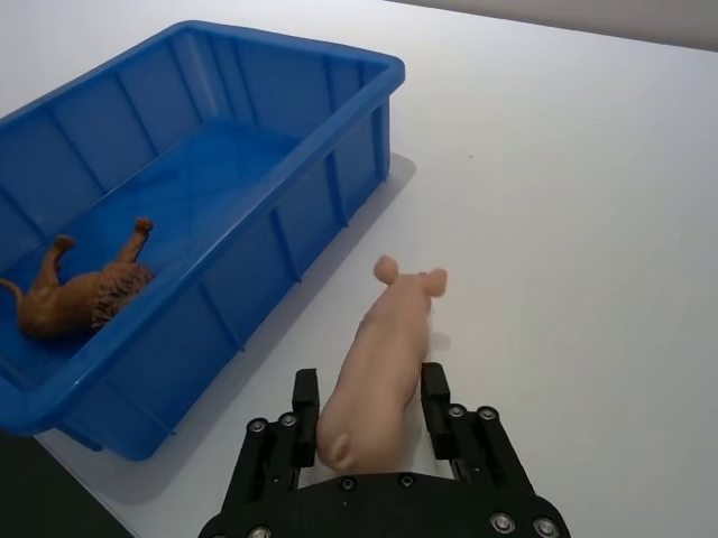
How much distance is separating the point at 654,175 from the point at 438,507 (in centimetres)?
26.5

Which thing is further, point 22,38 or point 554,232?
point 22,38

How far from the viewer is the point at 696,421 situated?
17.9cm

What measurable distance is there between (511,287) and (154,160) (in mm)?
255

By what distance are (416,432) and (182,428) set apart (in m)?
0.10

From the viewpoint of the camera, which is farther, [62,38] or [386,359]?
[62,38]

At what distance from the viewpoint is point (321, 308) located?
0.23m

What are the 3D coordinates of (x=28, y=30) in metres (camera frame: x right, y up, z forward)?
(-0.393, 0.287, 0.526)

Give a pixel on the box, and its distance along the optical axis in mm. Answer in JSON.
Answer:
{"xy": [338, 62], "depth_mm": 261}

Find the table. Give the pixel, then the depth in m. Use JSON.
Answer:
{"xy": [583, 224], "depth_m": 0.252}

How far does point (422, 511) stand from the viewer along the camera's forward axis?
3.99 inches

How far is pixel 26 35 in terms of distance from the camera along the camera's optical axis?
51.7 cm

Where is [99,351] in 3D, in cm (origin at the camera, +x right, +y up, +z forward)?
(-8.0, -2.5, 13.6)

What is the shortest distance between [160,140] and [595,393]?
309mm

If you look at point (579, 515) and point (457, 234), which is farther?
point (457, 234)

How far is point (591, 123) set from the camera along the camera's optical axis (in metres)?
0.31

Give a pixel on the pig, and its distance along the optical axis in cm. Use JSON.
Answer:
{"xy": [387, 337], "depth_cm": 16.5}

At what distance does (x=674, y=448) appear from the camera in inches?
6.81

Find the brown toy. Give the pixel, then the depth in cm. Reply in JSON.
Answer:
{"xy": [73, 296], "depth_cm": 20.4}

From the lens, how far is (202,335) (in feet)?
0.60

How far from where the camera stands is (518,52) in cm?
38.5
